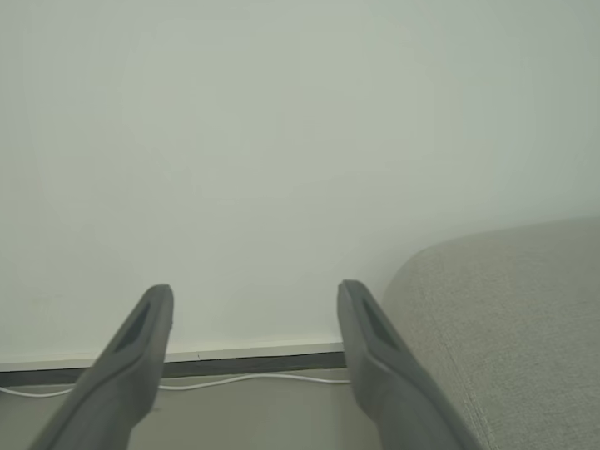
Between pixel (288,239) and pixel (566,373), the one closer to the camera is pixel (566,373).
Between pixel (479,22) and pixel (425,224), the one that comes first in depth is pixel (479,22).
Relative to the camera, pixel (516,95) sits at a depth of 21.2 inches.
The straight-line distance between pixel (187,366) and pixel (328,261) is 13.8 inches.
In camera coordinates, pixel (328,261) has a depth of 25.8 inches.
